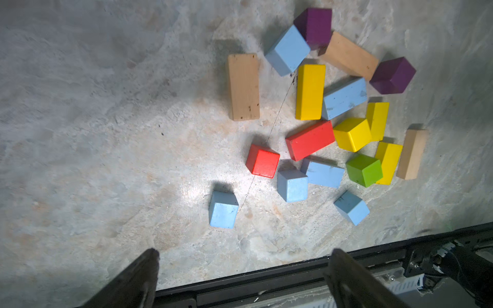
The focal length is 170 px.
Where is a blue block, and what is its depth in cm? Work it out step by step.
Pixel: (288, 51)
Edge pixels: (276, 41), (301, 62)
Apparent span = √((301 − 276)² + (62 − 41)²) = 33 px
Actual span ≈ 3.3 cm
Depth = focal length × actual span / apparent span = 170 × 3.3 / 33 = 17.0 cm
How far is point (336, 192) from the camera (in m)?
0.27
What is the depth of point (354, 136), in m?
0.22
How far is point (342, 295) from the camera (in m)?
0.08
